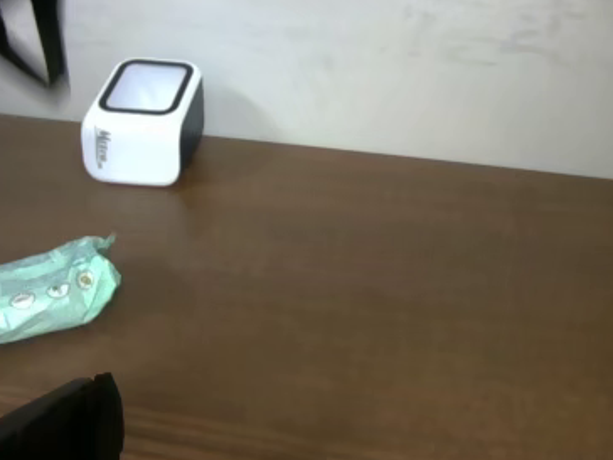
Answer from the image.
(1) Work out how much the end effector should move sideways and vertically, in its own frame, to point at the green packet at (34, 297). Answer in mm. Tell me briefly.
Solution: Go 204 millimeters left and 107 millimeters down.
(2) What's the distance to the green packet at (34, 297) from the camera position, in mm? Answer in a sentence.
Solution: Relative to the camera, the green packet at (34, 297) sits at a depth of 322 millimeters.
